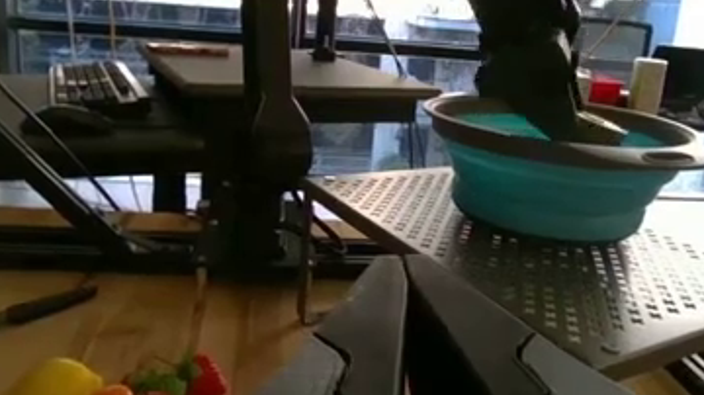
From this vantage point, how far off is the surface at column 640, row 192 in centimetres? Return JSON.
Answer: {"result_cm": 40.7}
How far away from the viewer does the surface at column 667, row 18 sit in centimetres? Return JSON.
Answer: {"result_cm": 342.0}
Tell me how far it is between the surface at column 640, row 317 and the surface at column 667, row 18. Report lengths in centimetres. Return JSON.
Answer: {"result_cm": 361.1}
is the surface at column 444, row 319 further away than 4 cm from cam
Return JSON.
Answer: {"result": true}
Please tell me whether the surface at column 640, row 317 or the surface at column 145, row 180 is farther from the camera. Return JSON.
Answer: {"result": "surface at column 145, row 180"}
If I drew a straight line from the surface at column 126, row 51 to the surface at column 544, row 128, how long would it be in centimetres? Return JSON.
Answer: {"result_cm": 322.0}
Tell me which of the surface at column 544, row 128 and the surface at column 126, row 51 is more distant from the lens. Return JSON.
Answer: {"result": "surface at column 126, row 51"}
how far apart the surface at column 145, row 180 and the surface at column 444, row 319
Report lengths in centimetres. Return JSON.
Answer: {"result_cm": 97.1}
